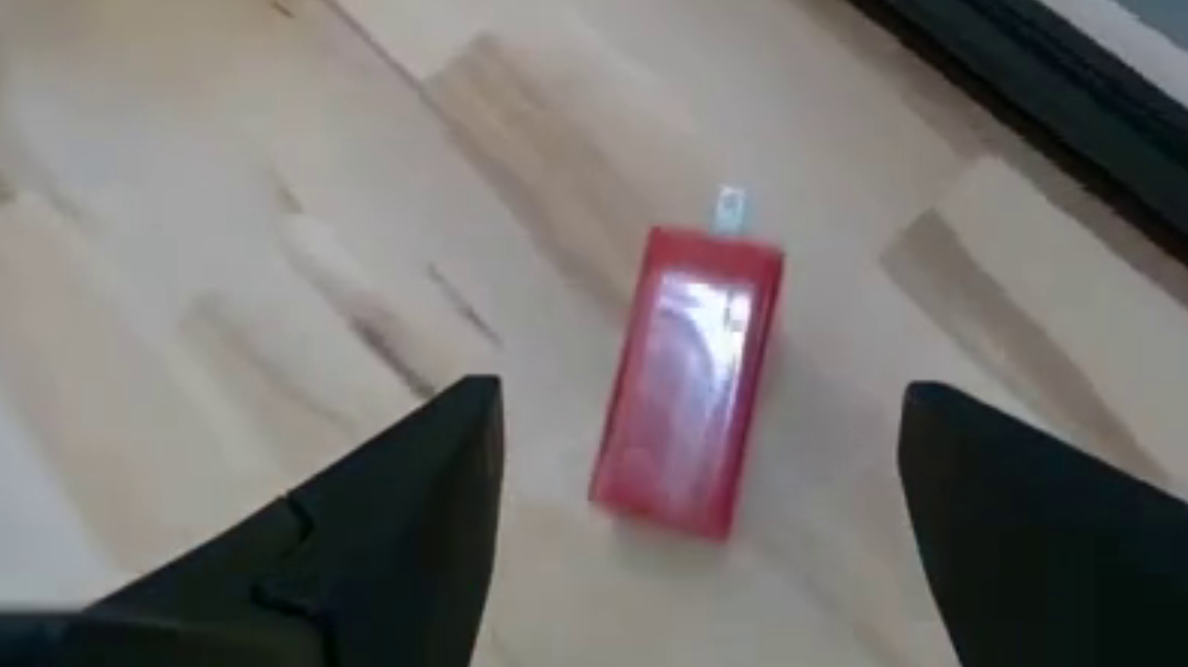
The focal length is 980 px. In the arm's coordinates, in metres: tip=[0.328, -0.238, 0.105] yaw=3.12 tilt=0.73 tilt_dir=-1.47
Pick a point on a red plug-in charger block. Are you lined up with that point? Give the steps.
Red plug-in charger block: pixel (710, 276)
Spot straight below the gripper: (713, 498)
Error right in the image ~ 0.001 m
Error up in the image ~ 0.043 m
Image right, in the arm's axes = (cos(yaw), sin(yaw)) = (cos(3.12), sin(3.12)) = (-1.000, 0.022)
Image up, in the arm's axes = (-sin(yaw), cos(yaw)) = (-0.022, -1.000)
Move = error right * image right + error up * image up = 0.001 * (-1.000, 0.022) + 0.043 * (-0.022, -1.000) = (-0.002, -0.043) m
Target = tip + move = (0.328, -0.238) + (-0.002, -0.043) = (0.326, -0.281) m
Distance to move = sqrt((-0.002)**2 + (-0.043)**2) = 0.043 m
Lined up (within 0.02 m)? 0.043 >= 0.02, so no
